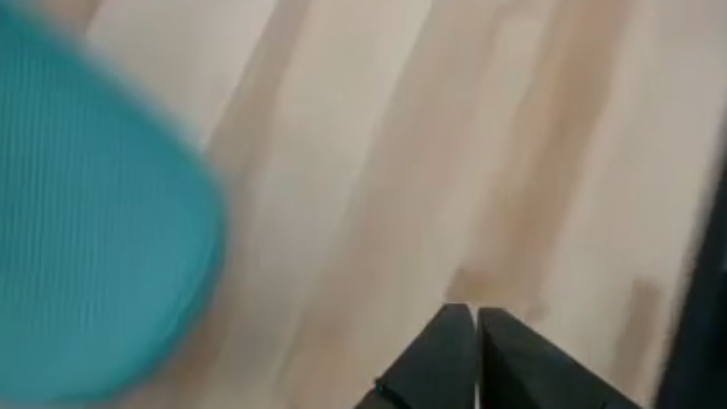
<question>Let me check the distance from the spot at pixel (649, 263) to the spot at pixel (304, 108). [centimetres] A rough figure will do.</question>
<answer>~15 centimeters</answer>
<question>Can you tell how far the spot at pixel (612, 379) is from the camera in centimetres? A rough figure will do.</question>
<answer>~24 centimeters</answer>
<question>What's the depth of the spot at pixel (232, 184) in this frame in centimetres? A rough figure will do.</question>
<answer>~20 centimeters</answer>
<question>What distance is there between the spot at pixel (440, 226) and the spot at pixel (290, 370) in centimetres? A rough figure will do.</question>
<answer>~7 centimeters</answer>
